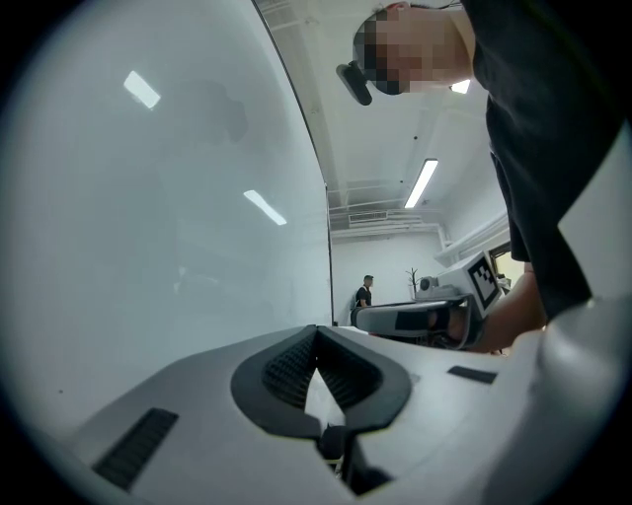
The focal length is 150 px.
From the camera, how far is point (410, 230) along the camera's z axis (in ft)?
11.070

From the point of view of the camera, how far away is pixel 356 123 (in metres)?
1.719

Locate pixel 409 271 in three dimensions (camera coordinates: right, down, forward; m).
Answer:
(2.325, 0.484, 3.308)

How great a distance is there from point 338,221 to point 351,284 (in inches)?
67.18

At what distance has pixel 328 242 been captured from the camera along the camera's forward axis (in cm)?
55.6

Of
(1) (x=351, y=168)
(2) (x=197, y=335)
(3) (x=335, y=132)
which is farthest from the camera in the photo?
(1) (x=351, y=168)

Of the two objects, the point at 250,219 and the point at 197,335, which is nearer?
the point at 197,335

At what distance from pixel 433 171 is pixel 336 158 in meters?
1.542

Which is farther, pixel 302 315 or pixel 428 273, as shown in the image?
pixel 428 273

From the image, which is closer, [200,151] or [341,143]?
[200,151]

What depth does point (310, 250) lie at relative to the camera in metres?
0.341

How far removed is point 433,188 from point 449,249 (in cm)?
139.8

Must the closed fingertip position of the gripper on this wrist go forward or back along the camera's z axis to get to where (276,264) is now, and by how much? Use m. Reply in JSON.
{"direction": "forward", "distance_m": 0.082}

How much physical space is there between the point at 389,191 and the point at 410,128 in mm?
1521

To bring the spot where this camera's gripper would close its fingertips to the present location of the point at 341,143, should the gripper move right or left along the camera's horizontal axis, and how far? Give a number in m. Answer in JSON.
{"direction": "right", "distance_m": 0.398}

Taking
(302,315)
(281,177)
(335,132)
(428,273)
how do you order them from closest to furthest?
(281,177) → (302,315) → (335,132) → (428,273)

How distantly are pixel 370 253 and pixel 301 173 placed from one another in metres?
3.680

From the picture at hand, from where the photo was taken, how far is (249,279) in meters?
0.137

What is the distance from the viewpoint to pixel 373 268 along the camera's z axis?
3.550 m

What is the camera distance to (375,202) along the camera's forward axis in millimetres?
3017

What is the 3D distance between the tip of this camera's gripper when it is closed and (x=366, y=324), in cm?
5.1

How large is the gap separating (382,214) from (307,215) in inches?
135.02

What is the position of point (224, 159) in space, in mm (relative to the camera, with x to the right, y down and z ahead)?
(-78, -81, 105)

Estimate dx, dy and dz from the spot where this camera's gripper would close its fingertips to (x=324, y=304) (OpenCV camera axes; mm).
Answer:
(19, 101, 315)

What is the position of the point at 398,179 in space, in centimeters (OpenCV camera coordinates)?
(173.2, -152.8, 268.1)

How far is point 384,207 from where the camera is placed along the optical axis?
11.344ft

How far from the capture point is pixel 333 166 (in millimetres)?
2521
